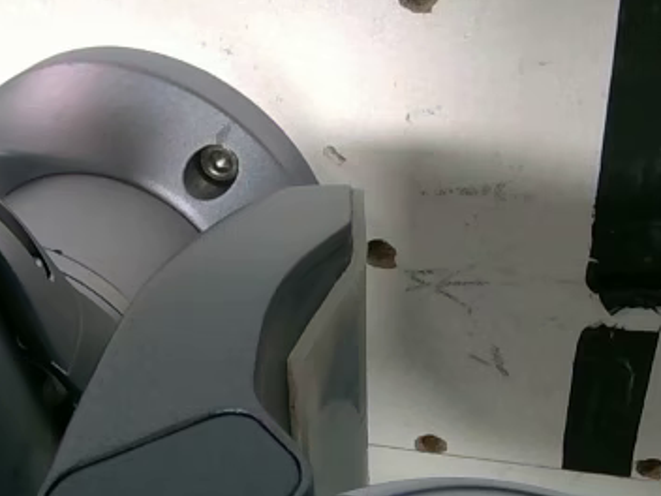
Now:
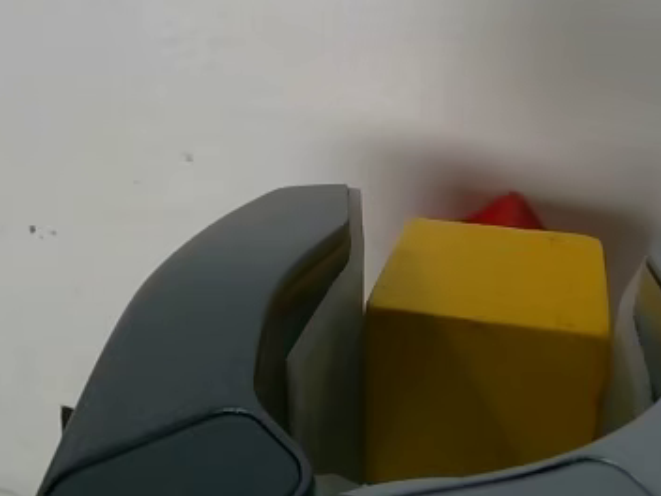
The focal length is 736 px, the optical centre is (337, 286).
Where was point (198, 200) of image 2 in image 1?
out of view
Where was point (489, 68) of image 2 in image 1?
out of view
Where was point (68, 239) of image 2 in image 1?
out of view
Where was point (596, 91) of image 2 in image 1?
out of view
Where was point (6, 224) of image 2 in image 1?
out of view
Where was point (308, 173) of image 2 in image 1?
out of view
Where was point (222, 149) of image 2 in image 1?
out of view
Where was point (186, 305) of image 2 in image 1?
on the gripper
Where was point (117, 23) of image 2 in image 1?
out of view
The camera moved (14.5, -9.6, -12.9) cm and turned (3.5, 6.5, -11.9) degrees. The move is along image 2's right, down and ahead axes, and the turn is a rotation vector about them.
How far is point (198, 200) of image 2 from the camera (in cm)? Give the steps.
Match in image 1: out of view, so can't triangulate
Depth by eye ≈ 21.2 cm
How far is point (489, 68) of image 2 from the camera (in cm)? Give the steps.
Match in image 1: out of view, so can't triangulate
Depth by eye ≈ 17.5 cm
